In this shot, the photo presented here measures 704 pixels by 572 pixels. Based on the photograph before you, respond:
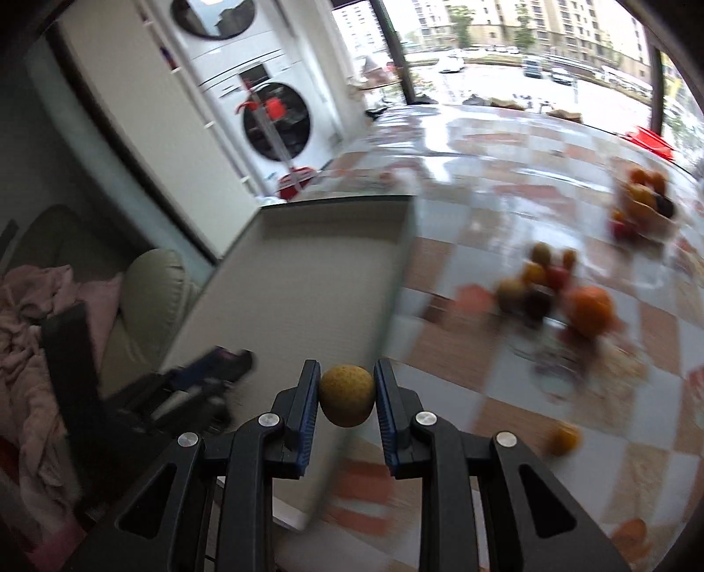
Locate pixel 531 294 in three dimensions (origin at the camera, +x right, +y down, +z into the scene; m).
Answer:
(0.134, -0.005, 0.162)

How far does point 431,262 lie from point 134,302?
0.73 meters

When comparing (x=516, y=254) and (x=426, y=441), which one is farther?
(x=516, y=254)

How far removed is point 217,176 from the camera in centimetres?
81.2

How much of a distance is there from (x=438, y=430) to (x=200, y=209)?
0.98 meters

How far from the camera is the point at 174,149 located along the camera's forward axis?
65.0 cm

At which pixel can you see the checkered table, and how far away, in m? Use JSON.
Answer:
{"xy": [492, 396], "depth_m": 0.151}

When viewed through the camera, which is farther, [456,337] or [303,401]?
[456,337]

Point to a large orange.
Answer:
(590, 310)

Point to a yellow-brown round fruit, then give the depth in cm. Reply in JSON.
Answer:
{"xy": [347, 394], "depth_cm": 9.9}

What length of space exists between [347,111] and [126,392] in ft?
6.32

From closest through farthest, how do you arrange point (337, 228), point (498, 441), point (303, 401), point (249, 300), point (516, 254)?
point (498, 441)
point (303, 401)
point (516, 254)
point (249, 300)
point (337, 228)

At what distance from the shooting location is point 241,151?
113.1 centimetres

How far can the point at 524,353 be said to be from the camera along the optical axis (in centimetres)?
15.7

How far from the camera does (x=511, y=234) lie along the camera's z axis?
0.22 metres

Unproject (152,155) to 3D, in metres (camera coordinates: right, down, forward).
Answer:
(-0.608, -0.461, 0.600)

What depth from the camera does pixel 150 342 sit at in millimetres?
521

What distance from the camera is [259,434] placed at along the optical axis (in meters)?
0.07

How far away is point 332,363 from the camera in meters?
0.20

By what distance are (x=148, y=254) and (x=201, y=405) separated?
71.3 cm
